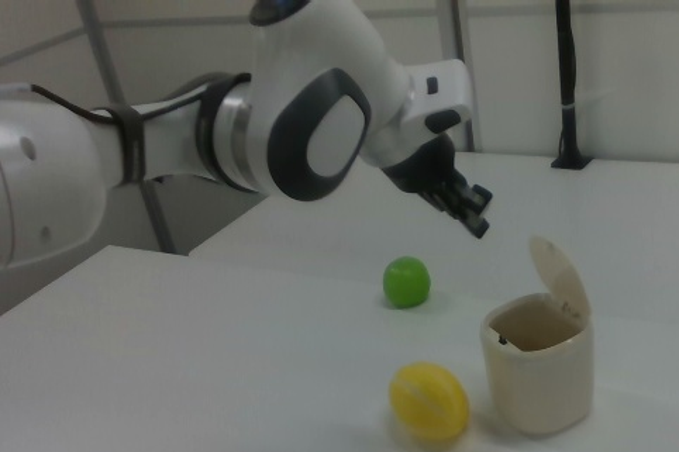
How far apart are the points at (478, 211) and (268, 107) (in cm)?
25.8
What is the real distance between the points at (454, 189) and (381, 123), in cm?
12.0
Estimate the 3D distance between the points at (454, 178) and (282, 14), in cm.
24.6
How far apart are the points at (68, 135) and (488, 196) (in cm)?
42.8
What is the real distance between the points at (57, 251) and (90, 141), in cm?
7.8
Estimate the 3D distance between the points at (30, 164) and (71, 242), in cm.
6.4
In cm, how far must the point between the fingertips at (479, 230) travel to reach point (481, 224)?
2.3
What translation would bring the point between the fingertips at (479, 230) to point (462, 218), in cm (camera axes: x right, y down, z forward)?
-2.0, -0.6, -4.7
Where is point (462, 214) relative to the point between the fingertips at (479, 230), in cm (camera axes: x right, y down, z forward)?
-2.0, -1.0, -5.1
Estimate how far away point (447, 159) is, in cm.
85.0
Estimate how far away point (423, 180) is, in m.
0.847
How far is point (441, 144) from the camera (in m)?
0.840
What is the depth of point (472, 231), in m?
0.960
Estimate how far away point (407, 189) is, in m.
0.860
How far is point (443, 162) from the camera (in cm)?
84.6
